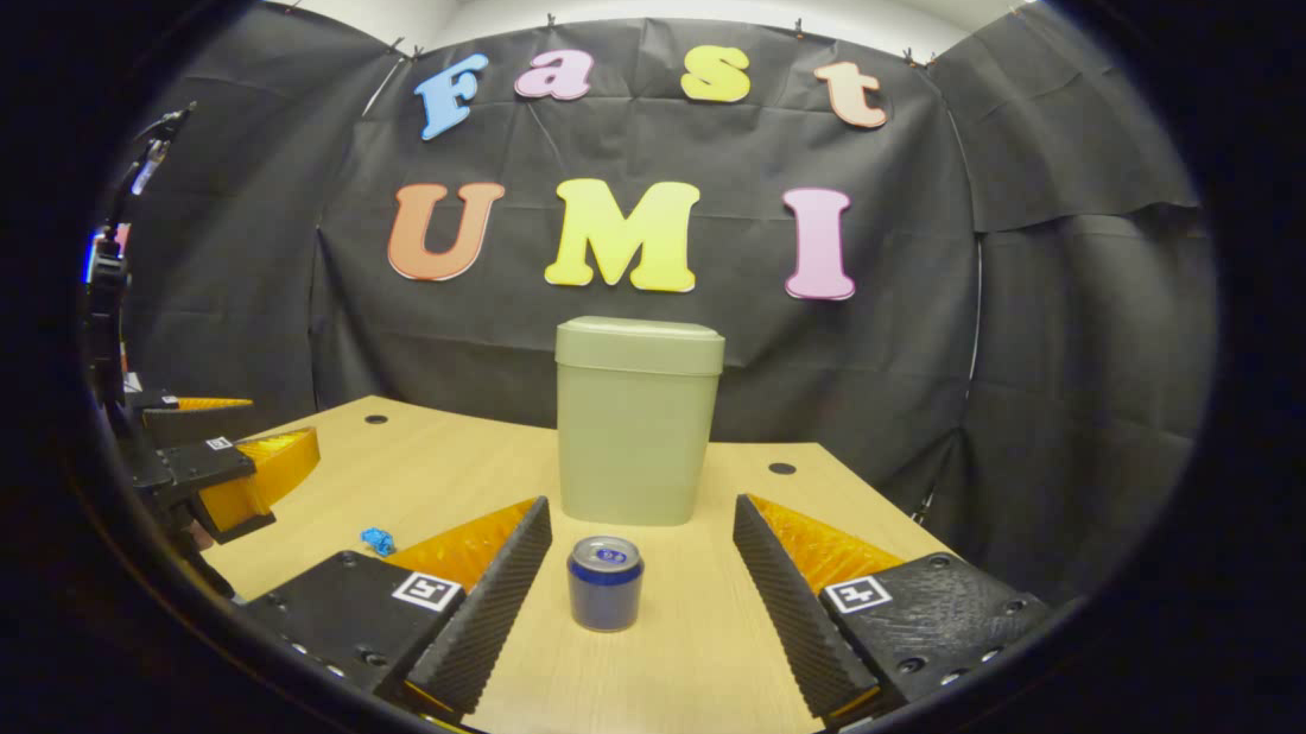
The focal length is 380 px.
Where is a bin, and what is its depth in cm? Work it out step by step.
Location: (638, 418)
Edge pixels: (557, 417), (710, 429)
Apparent span = √((710 - 557)² + (429 - 417)²) = 153 px
Real span ≈ 18.5 cm
Distance = focal length · real span / apparent span = 380 · 18.5 / 153 = 45.9 cm
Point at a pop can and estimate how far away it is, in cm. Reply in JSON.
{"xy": [604, 586], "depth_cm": 21.6}
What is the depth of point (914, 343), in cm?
76.3
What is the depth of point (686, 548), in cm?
41.1
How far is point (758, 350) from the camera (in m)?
0.824
